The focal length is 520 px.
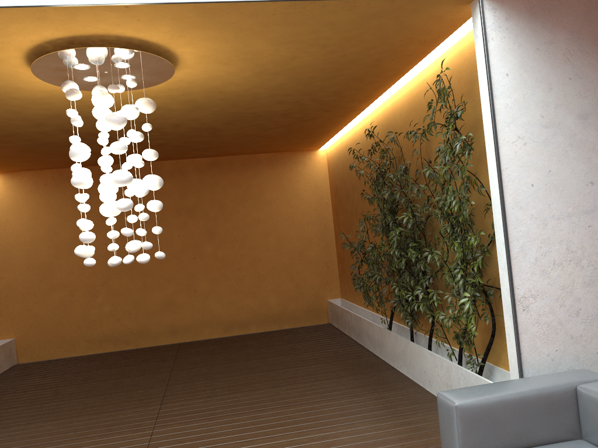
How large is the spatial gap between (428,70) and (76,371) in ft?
19.5

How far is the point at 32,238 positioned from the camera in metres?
8.16

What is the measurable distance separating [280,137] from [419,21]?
4.03 metres

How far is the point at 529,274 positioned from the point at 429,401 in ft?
5.75

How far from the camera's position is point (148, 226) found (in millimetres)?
8462

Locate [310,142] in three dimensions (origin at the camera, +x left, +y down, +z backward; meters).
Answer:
(-0.19, -1.29, -8.14)

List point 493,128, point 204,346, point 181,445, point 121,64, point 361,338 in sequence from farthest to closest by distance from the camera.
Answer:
point 204,346 → point 361,338 → point 181,445 → point 121,64 → point 493,128

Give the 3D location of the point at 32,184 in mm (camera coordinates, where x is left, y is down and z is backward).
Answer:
(4206, -623, -8189)

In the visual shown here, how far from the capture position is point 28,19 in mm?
3045

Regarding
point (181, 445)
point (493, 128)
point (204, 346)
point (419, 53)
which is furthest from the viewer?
point (204, 346)

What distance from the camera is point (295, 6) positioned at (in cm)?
323

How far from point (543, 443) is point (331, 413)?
2114mm

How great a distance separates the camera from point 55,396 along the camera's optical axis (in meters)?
5.89

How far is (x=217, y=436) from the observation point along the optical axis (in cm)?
422

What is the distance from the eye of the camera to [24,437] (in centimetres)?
465

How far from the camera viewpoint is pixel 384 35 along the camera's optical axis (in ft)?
12.7

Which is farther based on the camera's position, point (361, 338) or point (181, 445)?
point (361, 338)

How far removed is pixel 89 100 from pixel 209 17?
80.3 inches

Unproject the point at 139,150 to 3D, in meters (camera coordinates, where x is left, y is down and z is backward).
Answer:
(2.29, -1.05, -7.45)

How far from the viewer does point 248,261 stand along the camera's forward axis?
8.71 m

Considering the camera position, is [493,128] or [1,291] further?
[1,291]

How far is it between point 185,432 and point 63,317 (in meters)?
4.74
